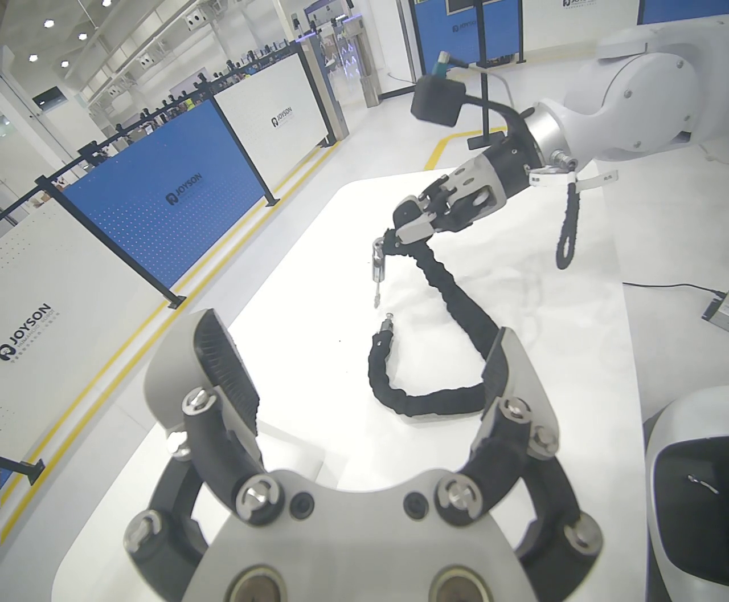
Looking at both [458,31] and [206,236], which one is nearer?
[206,236]

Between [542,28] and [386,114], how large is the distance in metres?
2.069

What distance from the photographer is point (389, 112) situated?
3769mm

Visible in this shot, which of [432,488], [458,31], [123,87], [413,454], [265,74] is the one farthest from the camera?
[123,87]

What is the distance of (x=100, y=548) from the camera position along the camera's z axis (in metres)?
0.307

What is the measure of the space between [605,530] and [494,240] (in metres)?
0.382

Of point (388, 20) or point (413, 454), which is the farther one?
point (388, 20)

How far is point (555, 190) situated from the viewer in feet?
1.533

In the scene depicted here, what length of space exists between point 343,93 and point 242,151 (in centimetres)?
244.5

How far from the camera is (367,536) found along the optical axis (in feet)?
0.174

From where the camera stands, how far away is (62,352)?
178.0 cm

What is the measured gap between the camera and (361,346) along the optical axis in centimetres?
38.8

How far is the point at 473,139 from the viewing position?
7.409 ft

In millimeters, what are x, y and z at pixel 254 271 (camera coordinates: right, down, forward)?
(-878, -347, 2253)

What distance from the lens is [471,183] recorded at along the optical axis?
265 millimetres

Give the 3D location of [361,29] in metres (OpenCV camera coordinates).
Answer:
(0.019, -3.919, 3.514)

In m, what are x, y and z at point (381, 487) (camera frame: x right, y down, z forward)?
(0.021, 0.172, 0.266)

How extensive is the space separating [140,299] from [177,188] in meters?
0.996

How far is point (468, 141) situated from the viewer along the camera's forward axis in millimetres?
2270

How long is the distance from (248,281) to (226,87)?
1.946 meters

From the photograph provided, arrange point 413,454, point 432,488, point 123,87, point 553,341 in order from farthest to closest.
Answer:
1. point 123,87
2. point 553,341
3. point 413,454
4. point 432,488

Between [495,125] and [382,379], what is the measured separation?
3.118 meters
